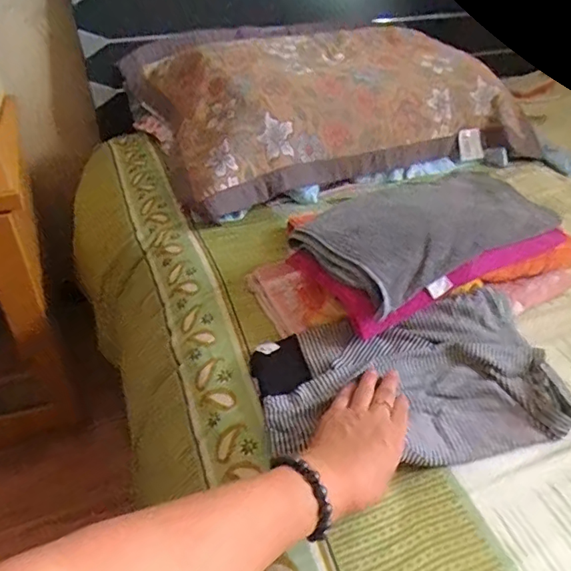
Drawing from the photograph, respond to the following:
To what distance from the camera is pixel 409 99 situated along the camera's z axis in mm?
902

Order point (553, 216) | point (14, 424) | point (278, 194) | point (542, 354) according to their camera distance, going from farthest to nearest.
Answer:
point (14, 424) > point (278, 194) > point (553, 216) > point (542, 354)

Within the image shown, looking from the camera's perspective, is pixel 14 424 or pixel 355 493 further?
pixel 14 424

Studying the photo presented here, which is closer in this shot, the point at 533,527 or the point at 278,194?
the point at 533,527

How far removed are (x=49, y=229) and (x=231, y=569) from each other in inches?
37.77

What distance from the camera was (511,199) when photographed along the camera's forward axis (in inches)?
27.32

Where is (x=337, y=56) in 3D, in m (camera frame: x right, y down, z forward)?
(0.095, -0.415, 0.947)

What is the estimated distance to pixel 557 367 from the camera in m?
0.586

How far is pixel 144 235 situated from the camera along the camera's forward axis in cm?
80.6

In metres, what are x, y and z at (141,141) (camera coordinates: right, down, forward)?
(-0.269, -0.271, 0.978)

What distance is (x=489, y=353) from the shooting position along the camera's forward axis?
58.1 centimetres

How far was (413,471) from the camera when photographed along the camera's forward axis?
50.0cm

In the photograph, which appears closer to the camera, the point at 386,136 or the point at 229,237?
the point at 229,237

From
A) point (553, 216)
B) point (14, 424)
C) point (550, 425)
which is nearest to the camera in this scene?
point (550, 425)

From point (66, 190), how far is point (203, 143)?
38.4 cm

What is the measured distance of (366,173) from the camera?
35.98 inches

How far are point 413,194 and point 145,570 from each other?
546 millimetres

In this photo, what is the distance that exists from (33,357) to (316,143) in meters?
0.669

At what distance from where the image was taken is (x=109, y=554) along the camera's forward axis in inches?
11.67

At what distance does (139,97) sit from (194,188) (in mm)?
320

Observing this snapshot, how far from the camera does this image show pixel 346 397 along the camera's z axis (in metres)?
0.513

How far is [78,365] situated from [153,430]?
19.22 inches

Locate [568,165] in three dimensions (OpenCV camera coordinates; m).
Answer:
(0.540, -0.230, 0.995)
